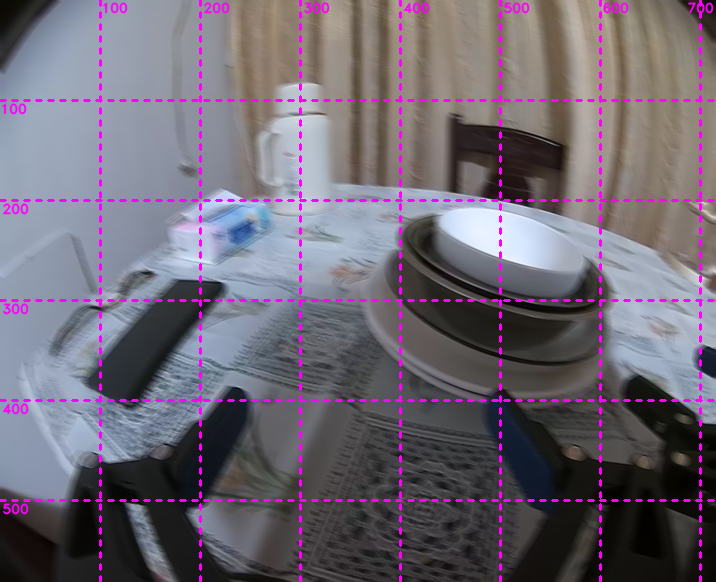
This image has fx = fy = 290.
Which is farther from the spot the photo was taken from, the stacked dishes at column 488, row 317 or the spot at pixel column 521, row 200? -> The spot at pixel column 521, row 200
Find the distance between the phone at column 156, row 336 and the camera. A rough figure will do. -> 207 millimetres
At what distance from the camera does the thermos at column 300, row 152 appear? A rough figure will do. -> 450 millimetres
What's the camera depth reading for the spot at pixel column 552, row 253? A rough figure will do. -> 186 millimetres
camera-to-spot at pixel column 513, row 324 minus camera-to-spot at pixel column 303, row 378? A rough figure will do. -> -53 millimetres
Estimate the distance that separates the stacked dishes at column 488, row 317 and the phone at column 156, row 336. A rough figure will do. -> 254 millimetres
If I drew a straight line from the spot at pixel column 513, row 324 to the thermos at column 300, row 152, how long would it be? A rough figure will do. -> 444 millimetres
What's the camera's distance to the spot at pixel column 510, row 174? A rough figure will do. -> 759 millimetres
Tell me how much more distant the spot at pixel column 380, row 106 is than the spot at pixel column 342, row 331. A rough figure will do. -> 534 millimetres
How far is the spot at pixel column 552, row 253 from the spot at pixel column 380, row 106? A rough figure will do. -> 793 millimetres
